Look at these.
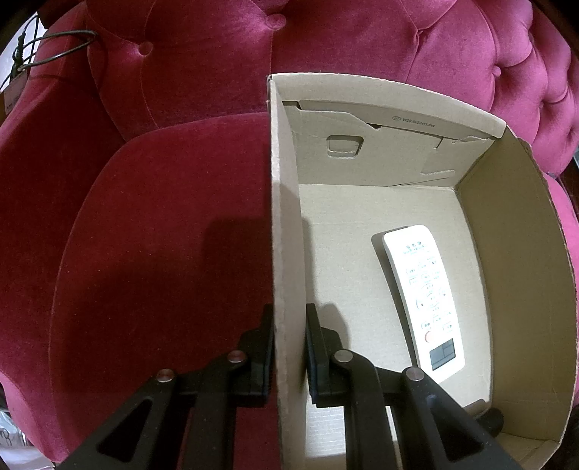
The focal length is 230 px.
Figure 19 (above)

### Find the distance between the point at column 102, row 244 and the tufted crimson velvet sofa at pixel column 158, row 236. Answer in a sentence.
The segment joining the point at column 102, row 244 and the tufted crimson velvet sofa at pixel column 158, row 236 has a length of 8.2 cm.

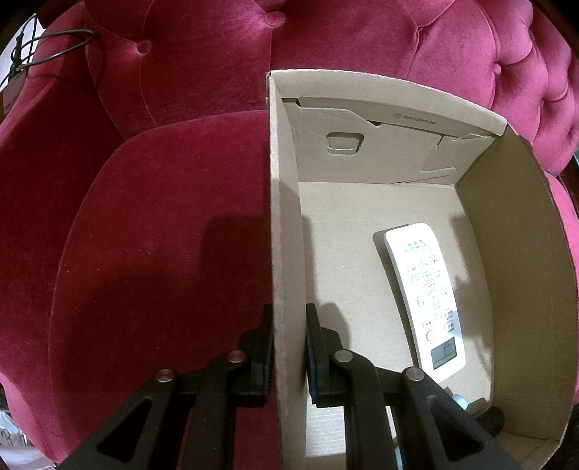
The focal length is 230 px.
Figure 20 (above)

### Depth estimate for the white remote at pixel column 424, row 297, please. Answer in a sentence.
The camera is separated from the white remote at pixel column 424, row 297 by 15.4 cm.

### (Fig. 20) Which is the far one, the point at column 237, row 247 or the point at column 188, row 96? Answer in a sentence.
Comparing how far the point at column 237, row 247 and the point at column 188, row 96 are from the camera, the farther is the point at column 188, row 96.

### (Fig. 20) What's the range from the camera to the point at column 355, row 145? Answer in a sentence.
The point at column 355, row 145 has a depth from the camera of 18.1 cm.

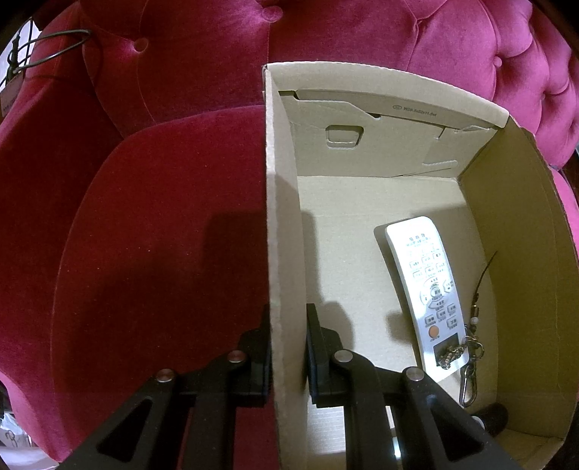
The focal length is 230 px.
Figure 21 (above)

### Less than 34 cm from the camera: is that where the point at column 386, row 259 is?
yep

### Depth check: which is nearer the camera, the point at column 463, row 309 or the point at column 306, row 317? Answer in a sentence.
When the point at column 463, row 309 and the point at column 306, row 317 are compared by distance to the camera, the closer is the point at column 306, row 317.

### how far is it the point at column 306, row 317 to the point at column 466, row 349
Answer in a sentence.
The point at column 306, row 317 and the point at column 466, row 349 are 15.7 cm apart.

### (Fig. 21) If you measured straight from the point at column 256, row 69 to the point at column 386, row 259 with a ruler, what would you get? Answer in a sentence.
The distance of the point at column 256, row 69 from the point at column 386, row 259 is about 27.7 cm.

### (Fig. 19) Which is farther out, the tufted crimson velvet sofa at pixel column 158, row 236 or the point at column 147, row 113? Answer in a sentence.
Comparing the tufted crimson velvet sofa at pixel column 158, row 236 with the point at column 147, row 113, the object at greater depth is the point at column 147, row 113.

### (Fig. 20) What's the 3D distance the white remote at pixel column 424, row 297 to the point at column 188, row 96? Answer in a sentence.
The direct distance between the white remote at pixel column 424, row 297 and the point at column 188, row 96 works out to 36.9 cm.

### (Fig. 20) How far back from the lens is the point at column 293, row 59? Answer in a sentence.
The point at column 293, row 59 sits 23.7 cm from the camera.

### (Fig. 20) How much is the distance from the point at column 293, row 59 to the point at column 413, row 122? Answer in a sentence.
The distance of the point at column 293, row 59 from the point at column 413, row 122 is about 18.4 cm.

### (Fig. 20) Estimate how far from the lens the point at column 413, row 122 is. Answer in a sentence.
As far as I can tell, the point at column 413, row 122 is 15.0 cm from the camera.

